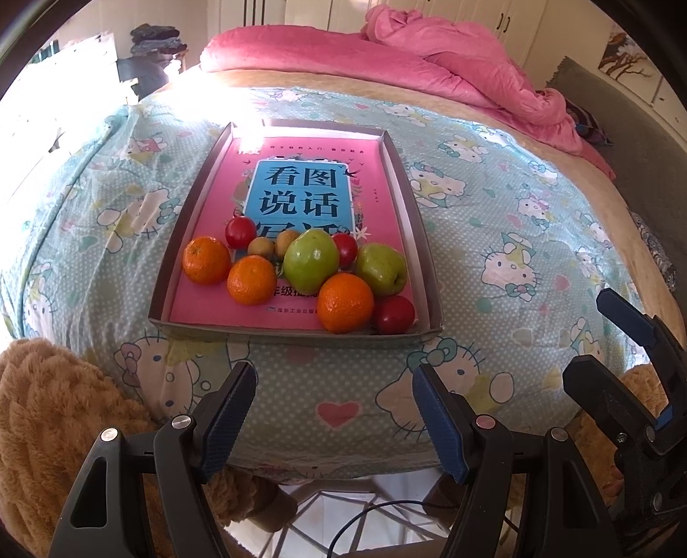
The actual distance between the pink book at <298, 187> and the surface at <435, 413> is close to 26.8 cm.
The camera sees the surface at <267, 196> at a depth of 27.5 cm.
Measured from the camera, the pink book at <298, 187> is 29.1 cm away.
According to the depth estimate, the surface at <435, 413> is 8.4 cm from the camera.
